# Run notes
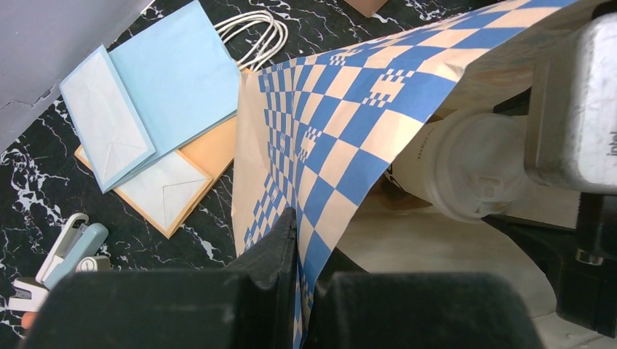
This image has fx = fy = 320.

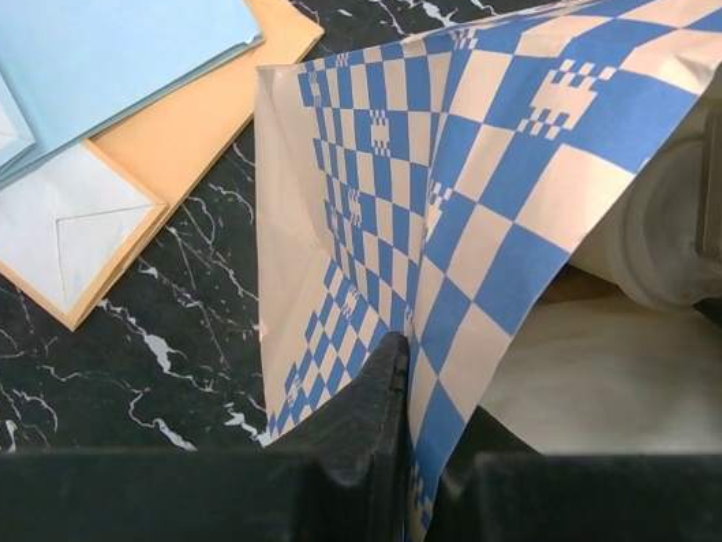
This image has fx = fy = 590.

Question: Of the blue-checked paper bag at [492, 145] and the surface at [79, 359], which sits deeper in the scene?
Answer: The surface at [79, 359].

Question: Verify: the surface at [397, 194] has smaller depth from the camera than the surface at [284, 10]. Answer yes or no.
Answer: Yes.

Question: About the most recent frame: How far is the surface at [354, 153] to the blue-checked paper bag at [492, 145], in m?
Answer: About 0.082 metres.

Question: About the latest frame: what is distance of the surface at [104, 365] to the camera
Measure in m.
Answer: About 0.414 metres.

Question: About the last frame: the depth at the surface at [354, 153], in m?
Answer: About 0.175 metres.

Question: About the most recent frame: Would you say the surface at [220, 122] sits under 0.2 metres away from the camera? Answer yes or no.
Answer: No.

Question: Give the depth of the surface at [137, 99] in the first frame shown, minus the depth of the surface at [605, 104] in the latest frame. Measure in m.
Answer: 0.395 metres.

